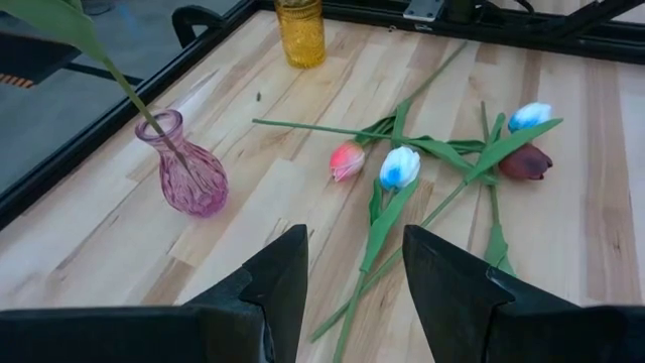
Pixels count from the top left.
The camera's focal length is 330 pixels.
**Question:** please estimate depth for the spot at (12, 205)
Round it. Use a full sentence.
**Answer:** Measured from the camera, the spot at (12, 205) is 35 centimeters away.

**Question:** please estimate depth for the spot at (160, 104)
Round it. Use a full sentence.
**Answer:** Measured from the camera, the spot at (160, 104) is 46 centimeters away.

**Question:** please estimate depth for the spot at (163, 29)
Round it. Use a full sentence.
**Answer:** Measured from the camera, the spot at (163, 29) is 244 centimeters away.

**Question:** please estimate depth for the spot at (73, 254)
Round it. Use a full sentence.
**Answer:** Measured from the camera, the spot at (73, 254) is 32 centimeters away.

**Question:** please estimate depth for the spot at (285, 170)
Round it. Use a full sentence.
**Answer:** Measured from the camera, the spot at (285, 170) is 37 centimeters away.

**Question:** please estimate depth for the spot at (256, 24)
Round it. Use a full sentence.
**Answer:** Measured from the camera, the spot at (256, 24) is 58 centimeters away.

